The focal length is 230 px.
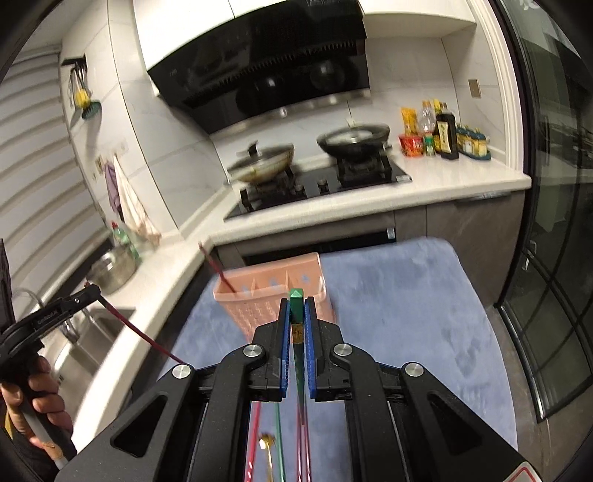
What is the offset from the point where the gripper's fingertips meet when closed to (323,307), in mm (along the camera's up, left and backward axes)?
(-63, -42, -251)

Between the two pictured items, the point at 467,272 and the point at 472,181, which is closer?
the point at 472,181

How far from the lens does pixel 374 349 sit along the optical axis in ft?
1.173

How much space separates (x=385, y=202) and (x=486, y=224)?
465mm

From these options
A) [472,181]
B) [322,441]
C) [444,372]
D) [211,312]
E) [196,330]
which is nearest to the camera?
[322,441]

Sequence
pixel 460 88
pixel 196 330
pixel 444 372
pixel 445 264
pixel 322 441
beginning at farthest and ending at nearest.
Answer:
pixel 460 88, pixel 196 330, pixel 445 264, pixel 444 372, pixel 322 441

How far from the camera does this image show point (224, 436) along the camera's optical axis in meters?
0.039

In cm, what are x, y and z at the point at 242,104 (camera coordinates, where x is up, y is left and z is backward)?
(71.9, 27.6, -95.5)

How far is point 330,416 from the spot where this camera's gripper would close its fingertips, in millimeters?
273

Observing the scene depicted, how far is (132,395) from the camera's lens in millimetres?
367

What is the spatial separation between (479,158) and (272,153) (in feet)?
3.143

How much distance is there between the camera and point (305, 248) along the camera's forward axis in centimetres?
84.7

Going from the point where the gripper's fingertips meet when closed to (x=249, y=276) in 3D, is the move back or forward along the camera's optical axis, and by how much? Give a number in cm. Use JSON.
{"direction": "forward", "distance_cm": 28.7}

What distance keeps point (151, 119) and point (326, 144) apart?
2.493 ft

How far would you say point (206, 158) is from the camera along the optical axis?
3.699ft

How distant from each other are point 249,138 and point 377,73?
2.630ft

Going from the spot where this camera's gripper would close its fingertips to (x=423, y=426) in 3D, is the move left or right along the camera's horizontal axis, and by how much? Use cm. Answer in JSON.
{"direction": "right", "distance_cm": 3.1}

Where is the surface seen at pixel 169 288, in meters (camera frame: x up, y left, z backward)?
(-0.117, 0.389, -0.610)

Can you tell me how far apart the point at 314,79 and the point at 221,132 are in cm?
57.8

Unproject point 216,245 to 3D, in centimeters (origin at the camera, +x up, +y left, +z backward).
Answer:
(1.6, 32.2, -87.2)

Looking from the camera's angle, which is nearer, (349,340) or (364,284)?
(349,340)

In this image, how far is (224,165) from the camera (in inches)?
50.45

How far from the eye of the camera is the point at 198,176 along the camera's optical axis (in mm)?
1039

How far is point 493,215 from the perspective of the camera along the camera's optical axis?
2.138 feet

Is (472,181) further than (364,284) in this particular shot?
Yes

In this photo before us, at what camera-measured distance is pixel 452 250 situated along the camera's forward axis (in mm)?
483

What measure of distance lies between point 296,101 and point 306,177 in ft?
1.297
